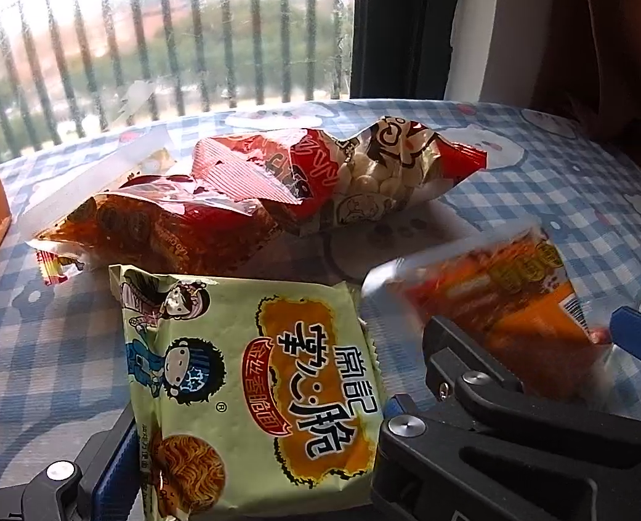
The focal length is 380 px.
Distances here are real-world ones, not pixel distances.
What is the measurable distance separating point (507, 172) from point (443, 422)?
0.268 m

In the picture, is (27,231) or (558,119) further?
(558,119)

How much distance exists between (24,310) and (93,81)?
0.435 meters

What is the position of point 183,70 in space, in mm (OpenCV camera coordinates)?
(-186, -279, 471)

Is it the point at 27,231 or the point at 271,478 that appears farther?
the point at 27,231

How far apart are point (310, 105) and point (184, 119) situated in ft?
0.393

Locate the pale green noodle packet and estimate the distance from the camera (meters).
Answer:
(249, 393), 0.104 meters

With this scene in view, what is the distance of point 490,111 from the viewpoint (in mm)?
379

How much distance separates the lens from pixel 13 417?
0.111 meters

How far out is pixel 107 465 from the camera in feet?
0.217

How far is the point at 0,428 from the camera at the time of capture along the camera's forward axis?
10.6 cm

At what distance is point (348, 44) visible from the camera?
1.661 feet

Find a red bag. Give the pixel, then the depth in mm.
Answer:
(169, 220), 151 mm

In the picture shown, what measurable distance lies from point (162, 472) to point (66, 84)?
560mm

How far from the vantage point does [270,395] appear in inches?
4.18

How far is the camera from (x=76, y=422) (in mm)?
116

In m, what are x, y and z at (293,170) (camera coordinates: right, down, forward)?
(-0.011, -0.038, 0.157)

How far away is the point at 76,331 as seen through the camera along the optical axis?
148 millimetres
